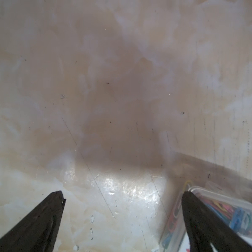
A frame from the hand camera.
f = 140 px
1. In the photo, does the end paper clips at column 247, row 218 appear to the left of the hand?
No
